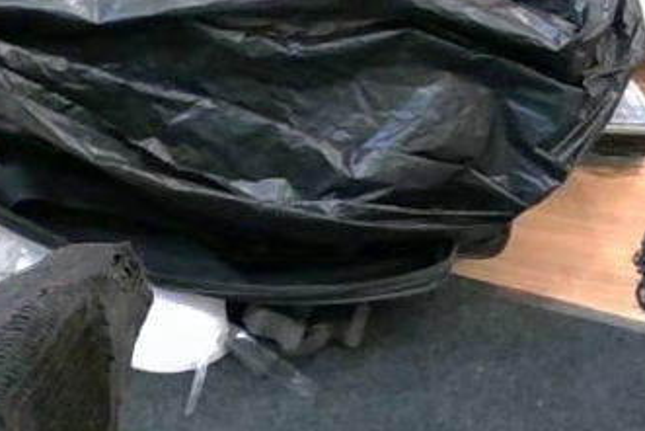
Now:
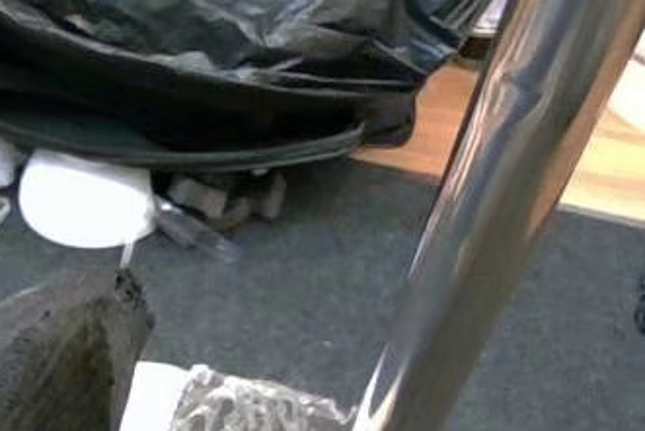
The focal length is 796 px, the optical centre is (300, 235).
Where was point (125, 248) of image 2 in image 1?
[196, 373]
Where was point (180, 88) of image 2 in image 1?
[259, 221]
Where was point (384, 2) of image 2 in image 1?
[484, 130]
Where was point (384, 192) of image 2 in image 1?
[475, 313]
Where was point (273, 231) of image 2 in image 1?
[354, 359]
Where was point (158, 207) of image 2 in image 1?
[232, 334]
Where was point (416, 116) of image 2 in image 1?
[512, 226]
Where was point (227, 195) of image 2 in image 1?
[304, 324]
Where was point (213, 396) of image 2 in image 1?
out of view
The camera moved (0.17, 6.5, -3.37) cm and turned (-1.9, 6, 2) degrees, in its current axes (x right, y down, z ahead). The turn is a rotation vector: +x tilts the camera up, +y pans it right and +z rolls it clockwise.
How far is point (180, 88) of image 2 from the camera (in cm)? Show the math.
Match in image 1: (259, 221)
Lens distortion: small
Without the rotation = (259, 221) rotated by (1.9, -6, -2) degrees = (174, 197)
Disparity in y = 197 - 88 = 109 px
Pixels from centre = 197 - 235 = -38 px
Depth = (focal length * move down - pixels from centre * move ahead) / disparity = (796 * 6.5 - (-38) * (-3.37)) / 109 = (5174 - 128.06) / 109 = 5045.94 / 109 = 46.3 cm
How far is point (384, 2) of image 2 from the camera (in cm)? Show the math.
Match in image 1: (484, 130)
Lens distortion: small
Without the rotation = (484, 130) rotated by (1.9, -6, -2) degrees = (395, 100)
Disparity in y = 100 - 2 = 98 px
Pixels from centre = 100 - 235 = -135 px
Depth = (focal length * move down - pixels from centre * move ahead) / disparity = (796 * 6.5 - (-135) * (-3.37)) / 98 = (5174 - 454.95) / 98 = 4719.05 / 98 = 48.2 cm
